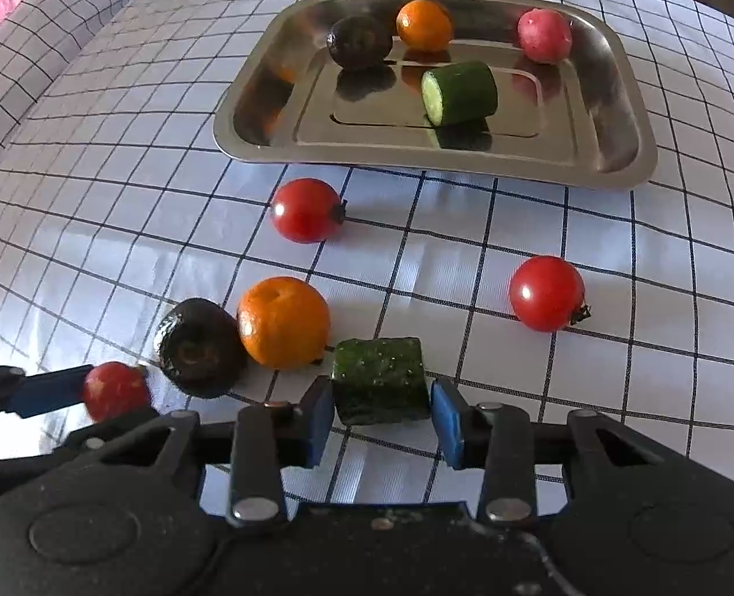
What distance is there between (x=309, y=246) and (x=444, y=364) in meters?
0.09

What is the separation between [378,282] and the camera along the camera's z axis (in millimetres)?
212

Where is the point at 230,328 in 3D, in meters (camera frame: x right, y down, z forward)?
(-0.062, 0.014, 0.189)

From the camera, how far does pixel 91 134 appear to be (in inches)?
11.99

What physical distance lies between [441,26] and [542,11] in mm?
74

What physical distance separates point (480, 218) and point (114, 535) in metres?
0.21

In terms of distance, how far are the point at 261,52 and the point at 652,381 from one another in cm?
30.9

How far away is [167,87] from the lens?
12.18 inches

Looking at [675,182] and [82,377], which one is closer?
[82,377]

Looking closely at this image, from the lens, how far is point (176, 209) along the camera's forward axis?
0.822ft

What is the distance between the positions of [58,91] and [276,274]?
0.41 m

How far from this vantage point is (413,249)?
217 millimetres

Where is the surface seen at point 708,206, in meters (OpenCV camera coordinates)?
(0.215, -0.056, 0.203)

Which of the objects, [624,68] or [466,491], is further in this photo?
[624,68]

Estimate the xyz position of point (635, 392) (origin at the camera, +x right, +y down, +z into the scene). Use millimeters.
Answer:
(127, 46, 173)

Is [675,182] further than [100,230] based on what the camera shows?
No

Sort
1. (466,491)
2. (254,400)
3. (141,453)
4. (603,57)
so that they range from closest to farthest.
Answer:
(141,453) → (466,491) → (254,400) → (603,57)

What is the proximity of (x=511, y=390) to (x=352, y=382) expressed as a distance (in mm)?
84

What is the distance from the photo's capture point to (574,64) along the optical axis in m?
0.25

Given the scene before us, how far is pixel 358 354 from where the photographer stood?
0.15m

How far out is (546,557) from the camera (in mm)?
45

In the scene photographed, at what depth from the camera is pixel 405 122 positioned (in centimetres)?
25.3

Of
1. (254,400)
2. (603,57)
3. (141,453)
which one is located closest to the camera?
(141,453)
